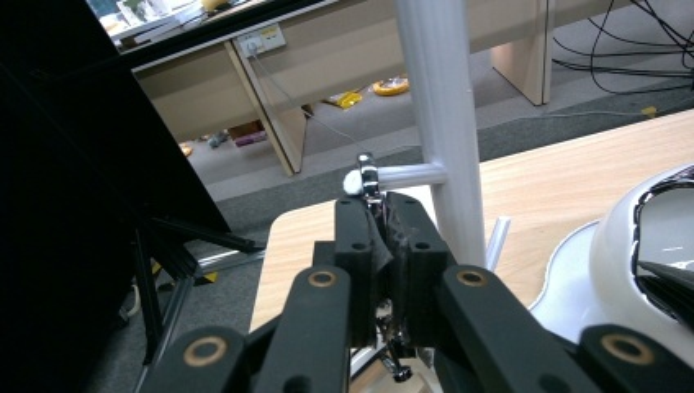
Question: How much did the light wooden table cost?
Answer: I can't tell from a photo.

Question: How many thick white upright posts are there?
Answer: Just one.

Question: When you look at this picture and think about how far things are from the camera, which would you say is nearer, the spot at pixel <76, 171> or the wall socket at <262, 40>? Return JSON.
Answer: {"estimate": "spot at pixel <76, 171>"}

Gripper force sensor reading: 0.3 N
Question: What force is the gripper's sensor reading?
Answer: 0.3 N.

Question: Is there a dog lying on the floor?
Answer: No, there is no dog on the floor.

